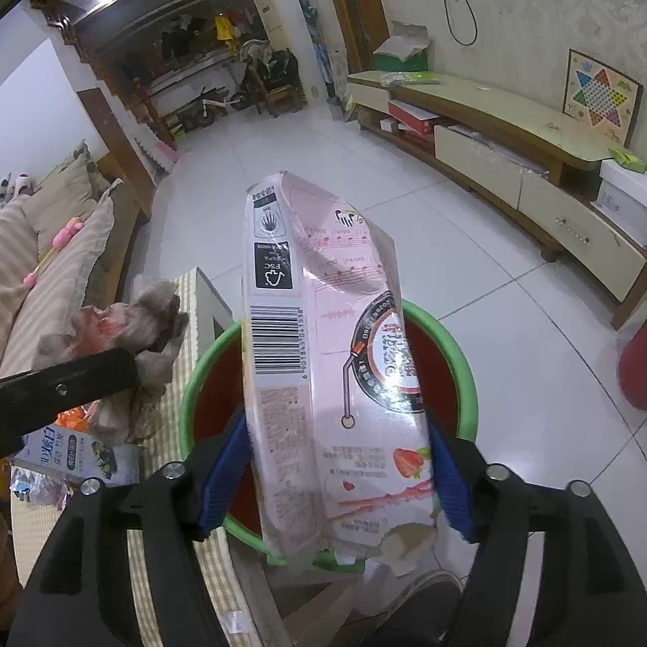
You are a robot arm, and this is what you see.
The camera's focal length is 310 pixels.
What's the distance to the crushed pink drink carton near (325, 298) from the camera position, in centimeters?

9.7 cm

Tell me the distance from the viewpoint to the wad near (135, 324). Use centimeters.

15.0 cm

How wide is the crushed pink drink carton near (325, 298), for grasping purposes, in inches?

2.0 in

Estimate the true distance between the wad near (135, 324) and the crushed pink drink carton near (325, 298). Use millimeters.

125 mm

